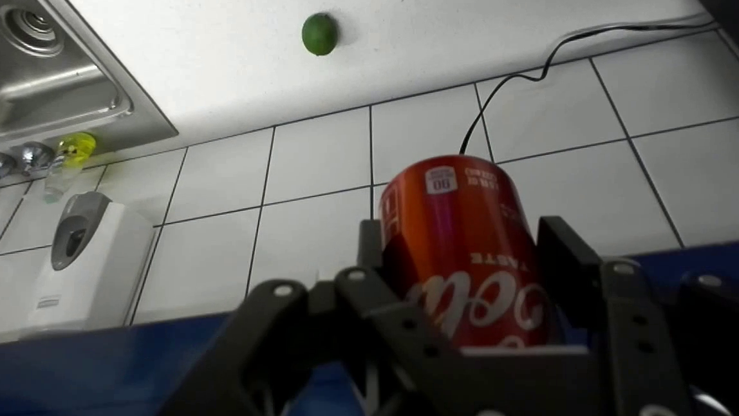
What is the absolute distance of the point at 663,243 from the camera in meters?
0.600

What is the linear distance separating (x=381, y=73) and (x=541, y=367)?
2.663 feet

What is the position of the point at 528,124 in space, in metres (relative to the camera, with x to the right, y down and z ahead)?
(0.268, -0.141, 0.784)

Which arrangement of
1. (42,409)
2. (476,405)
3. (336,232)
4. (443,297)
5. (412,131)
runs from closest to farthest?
(476,405) → (443,297) → (42,409) → (336,232) → (412,131)

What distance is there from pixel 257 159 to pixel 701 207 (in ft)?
2.400

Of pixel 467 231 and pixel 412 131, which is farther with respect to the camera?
pixel 412 131

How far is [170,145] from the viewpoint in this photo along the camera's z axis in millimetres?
995

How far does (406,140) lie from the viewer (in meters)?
0.840

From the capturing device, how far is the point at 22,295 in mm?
871

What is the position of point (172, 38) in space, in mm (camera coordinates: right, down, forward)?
(-332, -285, 788)

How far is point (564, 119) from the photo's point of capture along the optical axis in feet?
2.528

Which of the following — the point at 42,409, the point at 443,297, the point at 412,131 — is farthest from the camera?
the point at 412,131

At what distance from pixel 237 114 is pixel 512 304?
87.4 cm

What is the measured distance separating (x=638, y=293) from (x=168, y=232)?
86.7 cm

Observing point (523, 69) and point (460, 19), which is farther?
point (523, 69)

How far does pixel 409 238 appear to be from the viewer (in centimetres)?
15.3

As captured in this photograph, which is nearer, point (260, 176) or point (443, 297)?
point (443, 297)

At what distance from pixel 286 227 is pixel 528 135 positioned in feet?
1.413

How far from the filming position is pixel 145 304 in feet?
2.550

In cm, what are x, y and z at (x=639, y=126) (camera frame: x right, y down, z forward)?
(41.9, -12.7, 72.1)

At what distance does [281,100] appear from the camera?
90.1cm

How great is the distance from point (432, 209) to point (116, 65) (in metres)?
0.860

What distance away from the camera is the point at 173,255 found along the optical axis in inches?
32.58
